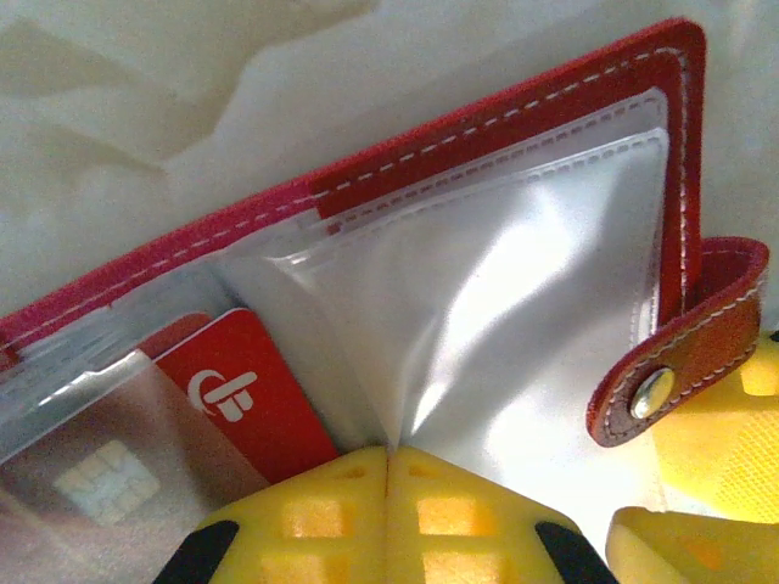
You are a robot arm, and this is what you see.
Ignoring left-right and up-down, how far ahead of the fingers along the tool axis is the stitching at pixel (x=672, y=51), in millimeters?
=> 10 mm or so.
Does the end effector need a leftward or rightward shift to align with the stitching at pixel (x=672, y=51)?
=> Right, no doubt.
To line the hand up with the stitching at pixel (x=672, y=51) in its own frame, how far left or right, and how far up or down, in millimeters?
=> To center the stitching at pixel (x=672, y=51) on the tool axis, the gripper moves 42 mm to the right and 74 mm up.
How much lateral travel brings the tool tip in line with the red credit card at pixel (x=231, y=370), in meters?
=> Roughly 0.023 m to the left for the red credit card at pixel (x=231, y=370).
